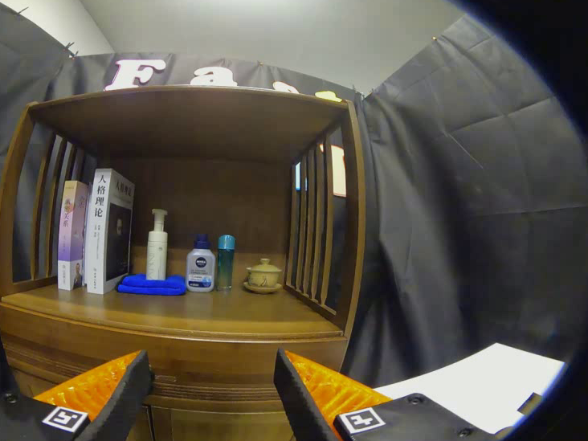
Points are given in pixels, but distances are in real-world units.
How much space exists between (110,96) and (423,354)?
1254 mm

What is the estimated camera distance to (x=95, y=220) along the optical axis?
15.00 inches

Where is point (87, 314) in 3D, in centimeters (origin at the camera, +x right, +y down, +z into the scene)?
(-28.1, 14.8, 25.9)

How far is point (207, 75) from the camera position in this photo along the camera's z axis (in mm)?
1240

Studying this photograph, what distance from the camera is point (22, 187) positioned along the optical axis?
0.61 metres

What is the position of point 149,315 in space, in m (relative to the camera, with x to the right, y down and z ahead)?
(-0.205, 0.158, 0.316)

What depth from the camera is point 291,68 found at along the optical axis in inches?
61.74

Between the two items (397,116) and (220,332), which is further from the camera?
(397,116)

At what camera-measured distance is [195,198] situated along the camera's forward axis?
25.47 inches

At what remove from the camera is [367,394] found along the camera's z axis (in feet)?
0.29

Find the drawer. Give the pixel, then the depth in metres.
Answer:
[197, 353], 0.266 metres

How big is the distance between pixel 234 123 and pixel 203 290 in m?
0.40

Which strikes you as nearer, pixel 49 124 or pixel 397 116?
pixel 49 124

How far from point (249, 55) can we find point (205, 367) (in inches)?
77.00

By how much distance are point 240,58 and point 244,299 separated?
1.75 metres

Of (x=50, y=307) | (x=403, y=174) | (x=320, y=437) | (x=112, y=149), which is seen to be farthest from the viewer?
(x=403, y=174)

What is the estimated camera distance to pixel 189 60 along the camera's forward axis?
48.96 inches

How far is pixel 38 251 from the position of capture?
0.31 meters
